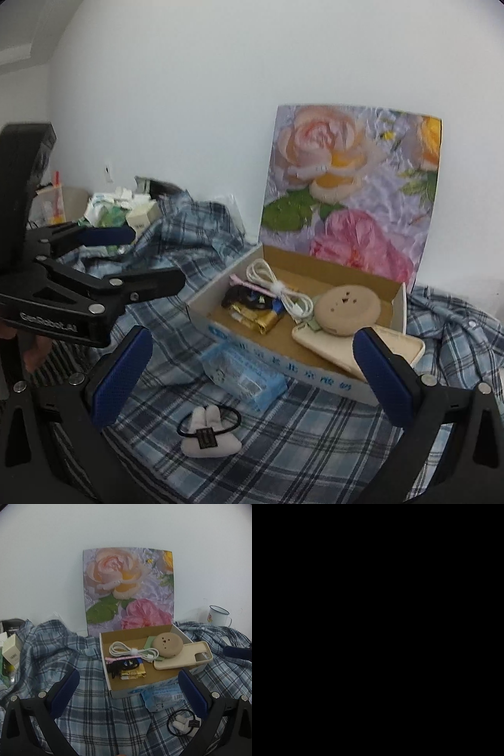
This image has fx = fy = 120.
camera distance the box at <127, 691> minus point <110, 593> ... -159 mm
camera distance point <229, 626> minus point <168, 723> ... 250 mm
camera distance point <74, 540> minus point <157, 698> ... 101 mm
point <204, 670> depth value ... 247 mm
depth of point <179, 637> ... 293 mm
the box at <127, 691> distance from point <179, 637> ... 194 mm
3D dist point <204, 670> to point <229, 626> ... 343 mm
